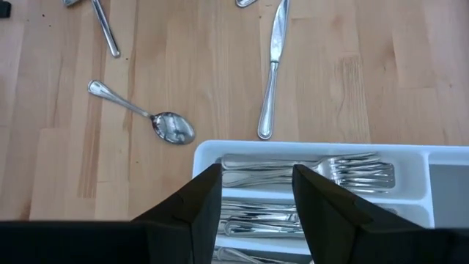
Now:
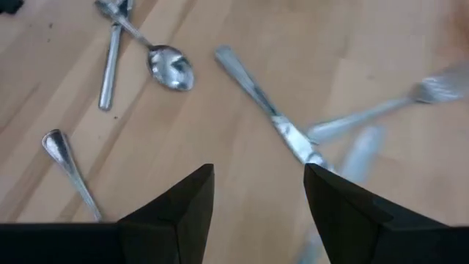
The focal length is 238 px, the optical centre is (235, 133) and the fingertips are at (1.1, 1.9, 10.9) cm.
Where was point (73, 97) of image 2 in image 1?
[91, 56]
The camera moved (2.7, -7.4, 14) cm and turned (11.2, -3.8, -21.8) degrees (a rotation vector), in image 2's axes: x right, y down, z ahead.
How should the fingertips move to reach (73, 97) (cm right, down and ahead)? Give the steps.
Same point in image 1: (91, 56)
Lens distortion: small
Without the rotation = (91, 56) rotated by (-11.2, 3.8, 21.8) degrees = (146, 65)
Parallax in x = 146 - 73 = 73 px
Pixels from centre = 146 - 235 = -89 px
Depth = (focal length * move right - pixels from centre * move ahead) / parallax = (238 * 2.7 - (-89) * 14) / 73 = (642.6 - (-1246)) / 73 = 1888.6 / 73 = 25.9 cm
Right of the camera ≈ -17.9 cm
Down from the camera ≈ -4.0 cm
Offset = (right, down, depth) - fingertips = (-17.9, -4.0, 25.9) - (1.1, 1.9, 10.9) = (-19.0, -5.9, 15.0) cm
Is that point where the fingertips would close? no
